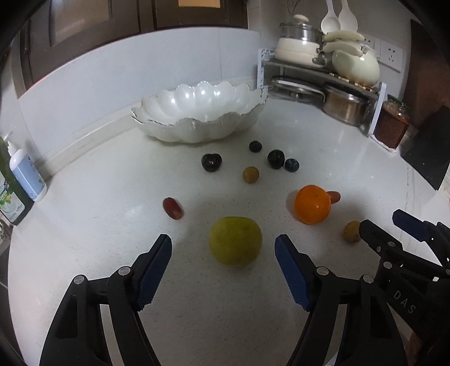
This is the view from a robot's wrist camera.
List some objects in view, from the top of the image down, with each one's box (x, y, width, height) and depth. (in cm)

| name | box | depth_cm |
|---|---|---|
| white scalloped bowl | [132, 81, 135, 62] | 40.6 |
| stainless steel pot | [323, 85, 45, 41] | 35.2 |
| blueberry | [249, 140, 13, 13] | 28.1 |
| blueberry | [267, 149, 18, 20] | 24.4 |
| blueberry | [201, 153, 21, 19] | 24.3 |
| blueberry | [284, 159, 15, 13] | 24.3 |
| small yellow fruit | [243, 166, 16, 18] | 22.7 |
| orange fruit | [294, 185, 38, 40] | 16.9 |
| small yellow fruit | [209, 217, 53, 49] | 13.4 |
| small yellow fruit | [343, 221, 18, 22] | 15.4 |

